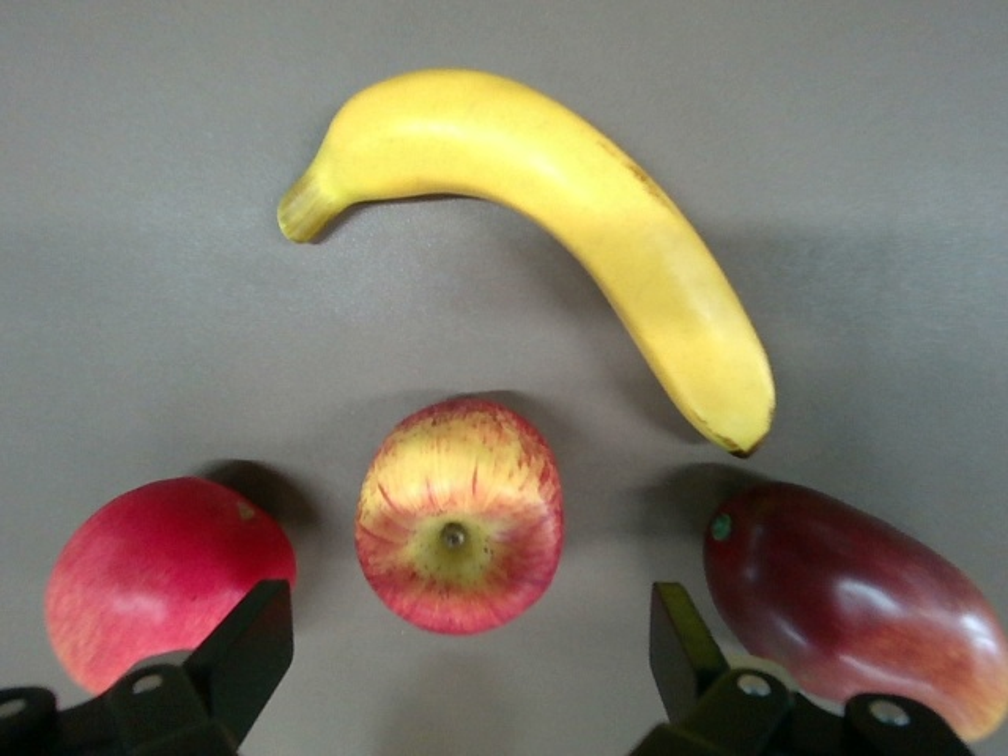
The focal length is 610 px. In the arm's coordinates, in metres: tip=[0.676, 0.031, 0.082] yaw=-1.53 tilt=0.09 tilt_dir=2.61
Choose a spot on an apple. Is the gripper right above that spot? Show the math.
Apple: pixel (459, 512)
Going straight down, the gripper lands at: (479, 573)
Gap right in the picture ~ -0.005 m
Gap up in the picture ~ 0.020 m
Picture right, in the arm's axes = (cos(yaw), sin(yaw)) = (cos(-1.53), sin(-1.53)) = (0.041, -0.999)
Picture up, in the arm's axes = (-sin(yaw), cos(yaw)) = (0.999, 0.041)
Move = gap right * picture right + gap up * picture up = -0.005 * (0.041, -0.999) + 0.020 * (0.999, 0.041) = (0.020, 0.006) m
Goal = tip + move = (0.676, 0.031) + (0.020, 0.006) = (0.696, 0.037) m
Distance to move = sqrt(0.020**2 + 0.006**2) = 0.021 m
Lined up (within 0.02 m)? 0.021 >= 0.02, so no
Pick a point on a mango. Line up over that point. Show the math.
Mango: pixel (857, 602)
Going straight down, the gripper lands at: (479, 573)
Gap right in the picture ~ 0.120 m
Gap up in the picture ~ -0.014 m
Picture right, in the arm's axes = (cos(yaw), sin(yaw)) = (cos(-1.53), sin(-1.53)) = (0.041, -0.999)
Picture up, in the arm's axes = (-sin(yaw), cos(yaw)) = (0.999, 0.041)
Move = gap right * picture right + gap up * picture up = 0.120 * (0.041, -0.999) + (-0.014) * (0.999, 0.041) = (-0.009, -0.120) m
Goal = tip + move = (0.676, 0.031) + (-0.009, -0.120) = (0.667, -0.089) m
Distance to move = sqrt((-0.009)**2 + (-0.120)**2) = 0.120 m
Lined up to begin with (within 0.02 m)? 0.120 >= 0.02, so no
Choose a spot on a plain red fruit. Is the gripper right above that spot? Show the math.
Plain red fruit: pixel (163, 577)
Going straight down, the gripper lands at: (479, 573)
Gap right in the picture ~ -0.101 m
Gap up in the picture ~ -0.002 m
Picture right, in the arm's axes = (cos(yaw), sin(yaw)) = (cos(-1.53), sin(-1.53)) = (0.041, -0.999)
Picture up, in the arm's axes = (-sin(yaw), cos(yaw)) = (0.999, 0.041)
Move = gap right * picture right + gap up * picture up = -0.101 * (0.041, -0.999) + (-0.002) * (0.999, 0.041) = (-0.006, 0.101) m
Goal = tip + move = (0.676, 0.031) + (-0.006, 0.101) = (0.670, 0.132) m
Distance to move = sqrt((-0.006)**2 + 0.101**2) = 0.101 m
Lined up (within 0.02 m)? 0.101 >= 0.02, so no
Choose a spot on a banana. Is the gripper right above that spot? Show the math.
Banana: pixel (585, 237)
Going straight down, the gripper lands at: (479, 573)
Gap right in the picture ~ 0.035 m
Gap up in the picture ~ 0.102 m
Picture right, in the arm's axes = (cos(yaw), sin(yaw)) = (cos(-1.53), sin(-1.53)) = (0.041, -0.999)
Picture up, in the arm's axes = (-sin(yaw), cos(yaw)) = (0.999, 0.041)
Move = gap right * picture right + gap up * picture up = 0.035 * (0.041, -0.999) + 0.102 * (0.999, 0.041) = (0.103, -0.031) m
Goal = tip + move = (0.676, 0.031) + (0.103, -0.031) = (0.779, 0.000) m
Distance to move = sqrt(0.103**2 + (-0.031)**2) = 0.108 m
Lined up (within 0.02 m)? 0.108 >= 0.02, so no
